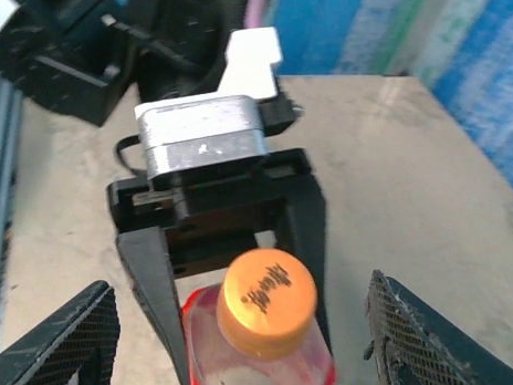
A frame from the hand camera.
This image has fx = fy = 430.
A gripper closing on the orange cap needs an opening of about 2.9cm.
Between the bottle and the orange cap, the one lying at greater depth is the bottle.
